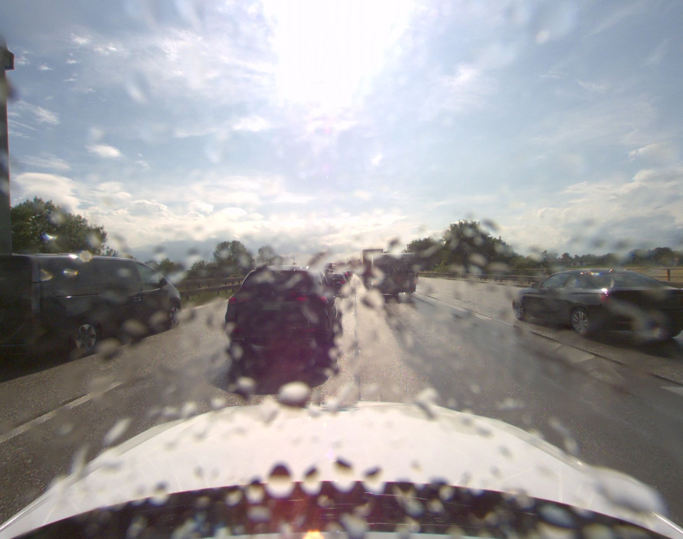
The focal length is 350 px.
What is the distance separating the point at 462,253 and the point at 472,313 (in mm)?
47872

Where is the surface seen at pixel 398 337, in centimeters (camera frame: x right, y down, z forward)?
(124, 148, 782)

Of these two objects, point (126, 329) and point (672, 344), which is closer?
point (672, 344)

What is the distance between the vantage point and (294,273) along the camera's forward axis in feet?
18.4

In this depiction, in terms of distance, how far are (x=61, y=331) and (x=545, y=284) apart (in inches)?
417

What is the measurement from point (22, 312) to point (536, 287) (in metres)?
10.7

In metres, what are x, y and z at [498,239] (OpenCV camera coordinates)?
(24.42, -4.53, 56.23)

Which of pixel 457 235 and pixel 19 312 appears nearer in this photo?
pixel 19 312

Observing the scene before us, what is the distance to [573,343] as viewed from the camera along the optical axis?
7.14 meters

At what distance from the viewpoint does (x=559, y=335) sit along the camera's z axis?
7.79 metres

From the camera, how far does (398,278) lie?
696 inches

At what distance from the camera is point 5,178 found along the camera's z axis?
903 centimetres

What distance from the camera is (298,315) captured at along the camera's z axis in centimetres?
547

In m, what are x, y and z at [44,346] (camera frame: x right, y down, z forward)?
(-4.90, 1.26, 5.59)

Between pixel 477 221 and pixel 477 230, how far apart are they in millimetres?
2607

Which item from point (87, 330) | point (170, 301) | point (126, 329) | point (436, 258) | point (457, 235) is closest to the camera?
point (87, 330)

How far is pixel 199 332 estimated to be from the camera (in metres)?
8.89

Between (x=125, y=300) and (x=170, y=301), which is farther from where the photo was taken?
(x=170, y=301)

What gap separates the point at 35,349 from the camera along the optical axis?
5450 mm

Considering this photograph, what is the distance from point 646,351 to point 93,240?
44.3 meters

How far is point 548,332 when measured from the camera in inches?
324

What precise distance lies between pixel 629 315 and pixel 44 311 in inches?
402

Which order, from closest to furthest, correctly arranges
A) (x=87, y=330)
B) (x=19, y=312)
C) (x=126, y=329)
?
1. (x=19, y=312)
2. (x=87, y=330)
3. (x=126, y=329)
